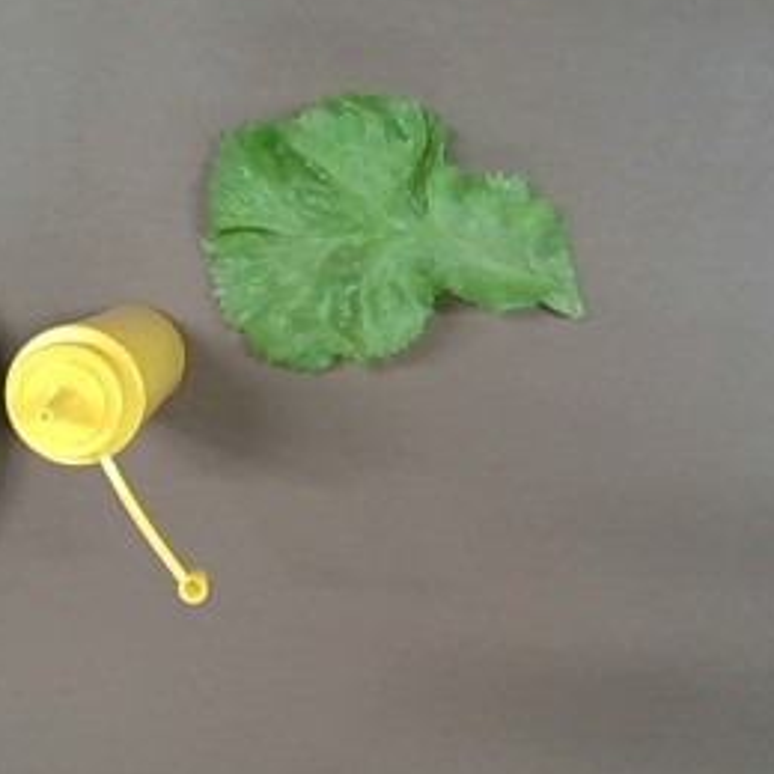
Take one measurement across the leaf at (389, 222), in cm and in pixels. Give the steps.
True size ≈ 14.1 cm
Opposite edges: (213, 261), (530, 192)
Size in the image = sqrt((530 - 213)^2 + (261 - 192)^2) = 324 px
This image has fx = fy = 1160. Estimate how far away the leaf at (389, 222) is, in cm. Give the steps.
Depth = focal length * true size / size in the image = 1160 * 14.1 / 324 = 50.5 cm
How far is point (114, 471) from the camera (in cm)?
39.2
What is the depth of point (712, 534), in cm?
53.4
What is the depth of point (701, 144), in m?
0.497
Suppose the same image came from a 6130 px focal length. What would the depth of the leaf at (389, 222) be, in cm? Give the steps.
Depth = focal length * true size / size in the image = 6130 * 14.1 / 324 = 266.8 cm
